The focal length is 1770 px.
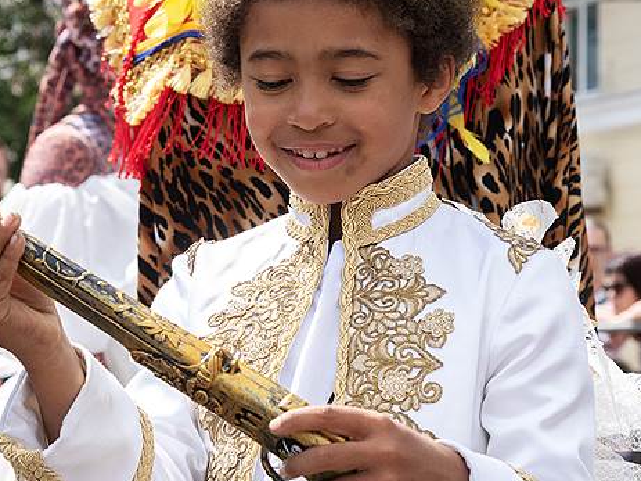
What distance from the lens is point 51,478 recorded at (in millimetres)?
2193

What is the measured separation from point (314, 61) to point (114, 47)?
1.20m

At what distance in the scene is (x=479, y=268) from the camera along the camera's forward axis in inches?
92.4

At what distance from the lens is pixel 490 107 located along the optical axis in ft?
9.98

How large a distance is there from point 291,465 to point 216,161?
4.38 feet

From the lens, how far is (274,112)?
226 cm

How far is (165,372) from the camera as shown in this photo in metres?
2.03

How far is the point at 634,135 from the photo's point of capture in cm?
1820

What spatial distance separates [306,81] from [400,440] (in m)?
0.53

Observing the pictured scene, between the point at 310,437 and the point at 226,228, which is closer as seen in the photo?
the point at 310,437

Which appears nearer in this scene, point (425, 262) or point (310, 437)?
point (310, 437)

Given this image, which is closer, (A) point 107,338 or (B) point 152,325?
(B) point 152,325

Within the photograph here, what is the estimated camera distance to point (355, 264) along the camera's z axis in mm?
2413

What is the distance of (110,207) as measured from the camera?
4.94 meters

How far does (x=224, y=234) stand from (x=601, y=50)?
15745 millimetres

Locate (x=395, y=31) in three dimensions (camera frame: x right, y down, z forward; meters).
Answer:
(0.10, -0.27, 2.26)

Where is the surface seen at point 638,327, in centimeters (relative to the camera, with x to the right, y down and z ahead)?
(124, 34, 695)

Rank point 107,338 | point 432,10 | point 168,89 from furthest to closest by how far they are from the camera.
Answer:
point 107,338 > point 168,89 > point 432,10

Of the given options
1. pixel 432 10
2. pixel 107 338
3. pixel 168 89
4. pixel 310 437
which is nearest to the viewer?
pixel 310 437

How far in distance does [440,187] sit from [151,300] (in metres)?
0.57

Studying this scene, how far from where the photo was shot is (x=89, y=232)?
4901 millimetres

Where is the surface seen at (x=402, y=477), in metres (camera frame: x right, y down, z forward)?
(0.09, 0.26, 1.92)

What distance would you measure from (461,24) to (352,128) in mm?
220
